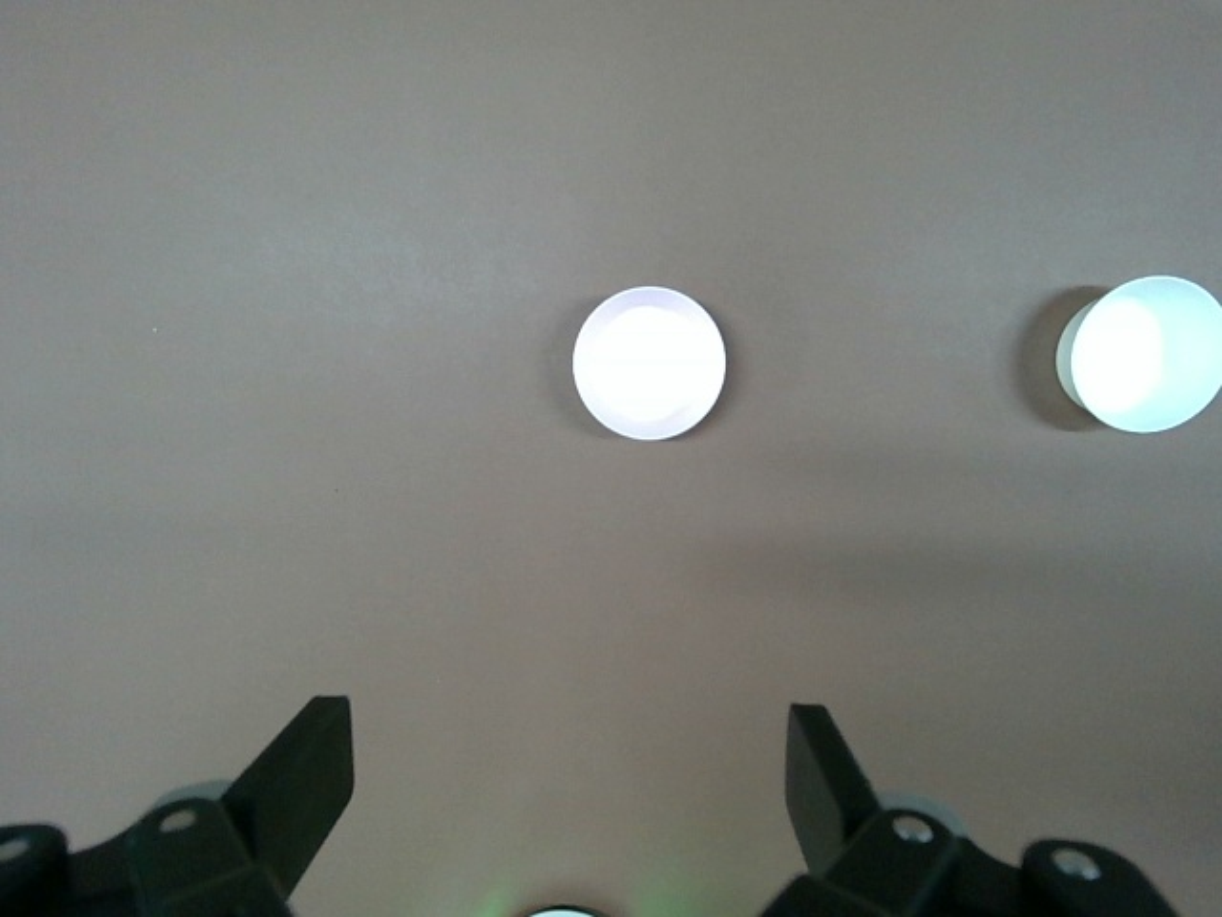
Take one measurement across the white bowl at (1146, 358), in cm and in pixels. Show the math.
Real size: about 11.9 cm
Opposite edges: (1137, 279), (1137, 432)
Size in pixels = 432 - 279 = 153 px
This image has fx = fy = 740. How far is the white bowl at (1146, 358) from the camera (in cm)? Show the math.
Distance from the camera = focal length * real size / size in pixels = 740 * 11.9 / 153 = 57.6 cm
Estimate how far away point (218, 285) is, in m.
0.63
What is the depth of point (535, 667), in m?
0.67
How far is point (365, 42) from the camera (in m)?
0.59
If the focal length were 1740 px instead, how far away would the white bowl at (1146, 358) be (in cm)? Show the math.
Distance from the camera = focal length * real size / size in pixels = 1740 * 11.9 / 153 = 135.3 cm
